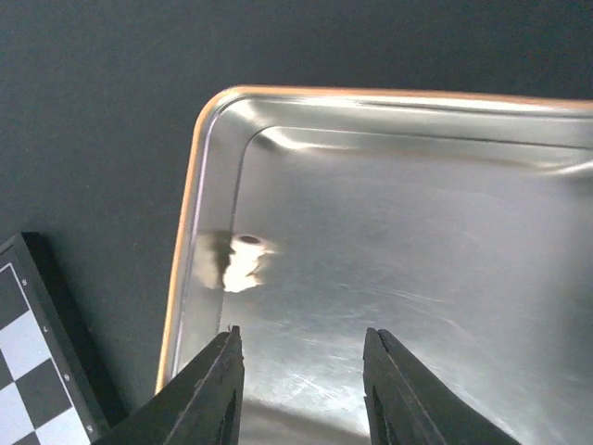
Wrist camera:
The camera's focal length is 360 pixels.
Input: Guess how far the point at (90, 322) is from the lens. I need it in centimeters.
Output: 22.2 centimetres from the camera.
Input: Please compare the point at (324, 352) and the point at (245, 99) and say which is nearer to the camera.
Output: Closer: the point at (245, 99)
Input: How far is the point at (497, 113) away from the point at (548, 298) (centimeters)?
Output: ~8.8 centimetres
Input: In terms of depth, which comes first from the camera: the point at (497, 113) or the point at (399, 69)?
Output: The closer one is the point at (497, 113).
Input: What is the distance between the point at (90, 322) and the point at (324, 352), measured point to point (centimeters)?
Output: Best guess: 14.6 centimetres.
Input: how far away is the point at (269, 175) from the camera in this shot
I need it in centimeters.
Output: Estimated at 19.6 centimetres.
